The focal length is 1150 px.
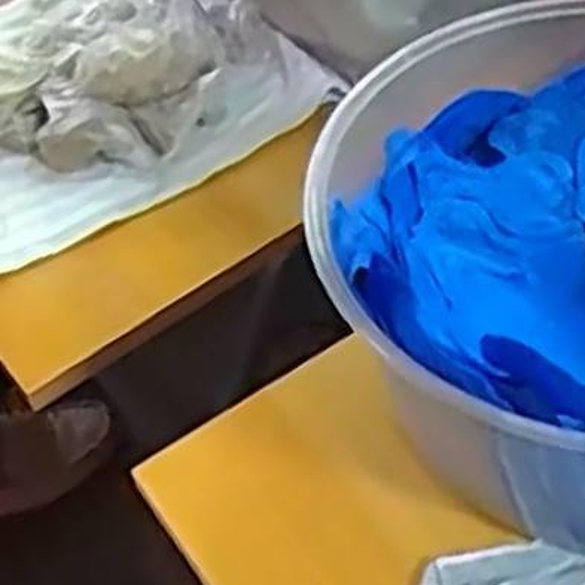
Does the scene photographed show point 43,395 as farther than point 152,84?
No

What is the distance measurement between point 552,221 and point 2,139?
0.349 metres

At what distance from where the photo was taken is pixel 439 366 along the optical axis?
13.98 inches

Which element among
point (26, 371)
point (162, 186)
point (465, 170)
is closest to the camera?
point (465, 170)

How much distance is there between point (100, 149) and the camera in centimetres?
65.1

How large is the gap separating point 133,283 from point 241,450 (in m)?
0.149

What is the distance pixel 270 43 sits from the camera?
703 millimetres

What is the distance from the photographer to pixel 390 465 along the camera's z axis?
0.455m

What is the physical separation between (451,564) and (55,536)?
0.722 metres

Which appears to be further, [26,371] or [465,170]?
[26,371]

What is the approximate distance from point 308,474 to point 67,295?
7.52 inches

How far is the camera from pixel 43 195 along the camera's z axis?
2.106 ft

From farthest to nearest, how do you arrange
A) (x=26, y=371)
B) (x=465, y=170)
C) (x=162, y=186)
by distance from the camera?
(x=162, y=186) → (x=26, y=371) → (x=465, y=170)

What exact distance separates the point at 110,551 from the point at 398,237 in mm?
706

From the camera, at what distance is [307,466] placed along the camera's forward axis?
46.4 cm

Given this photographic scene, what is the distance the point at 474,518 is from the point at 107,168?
0.310 metres

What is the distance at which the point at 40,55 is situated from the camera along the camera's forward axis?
0.699m

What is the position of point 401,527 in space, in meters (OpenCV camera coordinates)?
(0.042, 0.089, 0.450)

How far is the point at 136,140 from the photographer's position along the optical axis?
651 millimetres

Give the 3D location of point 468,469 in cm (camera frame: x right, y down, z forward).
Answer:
(6.7, 6.6, 44.3)

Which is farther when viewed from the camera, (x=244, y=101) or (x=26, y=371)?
(x=244, y=101)

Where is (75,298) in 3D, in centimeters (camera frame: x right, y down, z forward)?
(-11.0, 0.2, 58.9)

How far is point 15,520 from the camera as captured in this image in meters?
1.087
